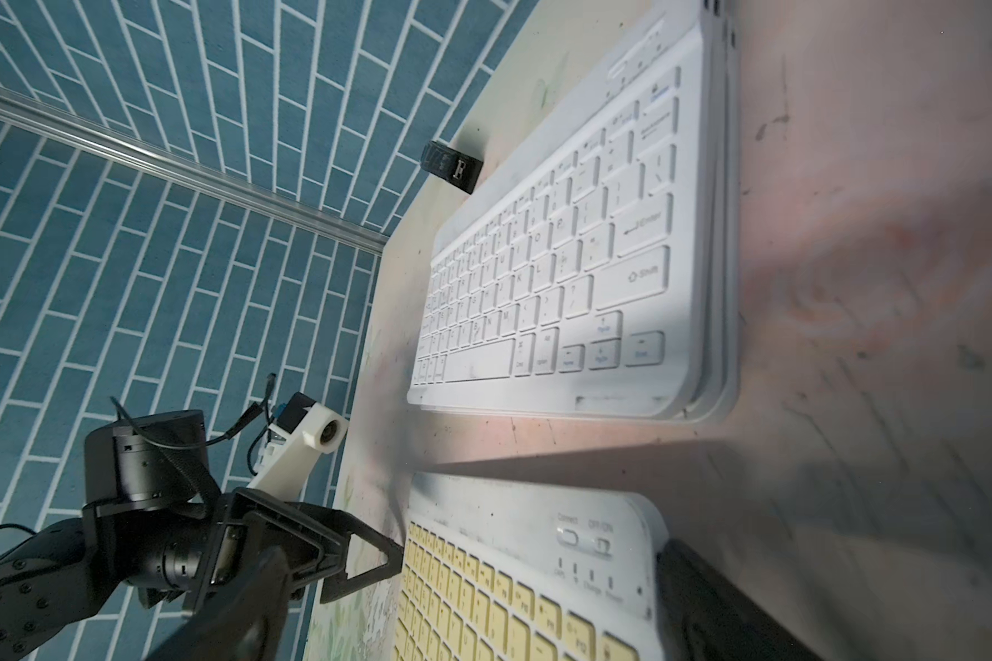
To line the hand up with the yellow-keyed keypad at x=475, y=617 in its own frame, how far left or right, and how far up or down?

Right: 0.5 centimetres / down: 9.5 centimetres

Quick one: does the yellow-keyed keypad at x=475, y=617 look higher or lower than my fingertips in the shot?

Lower

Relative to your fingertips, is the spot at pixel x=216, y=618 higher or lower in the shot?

Lower

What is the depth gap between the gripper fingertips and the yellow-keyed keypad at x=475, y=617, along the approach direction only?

4.1 centimetres

